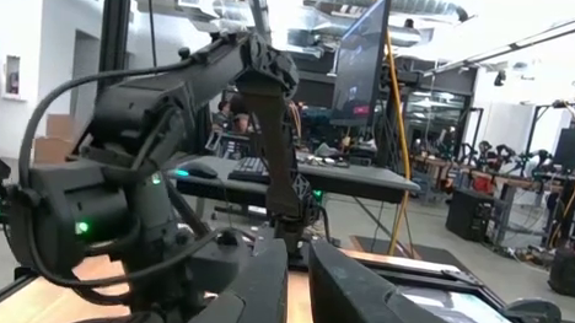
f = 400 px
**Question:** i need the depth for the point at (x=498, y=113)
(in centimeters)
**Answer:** 484.5 cm, roughly.

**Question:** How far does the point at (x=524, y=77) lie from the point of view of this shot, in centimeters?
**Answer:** Roughly 487.5 cm.

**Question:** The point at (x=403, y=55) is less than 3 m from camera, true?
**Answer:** no

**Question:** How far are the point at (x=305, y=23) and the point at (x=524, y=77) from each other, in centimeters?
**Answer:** 265.9 cm or so.

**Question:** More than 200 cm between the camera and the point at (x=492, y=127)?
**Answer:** yes

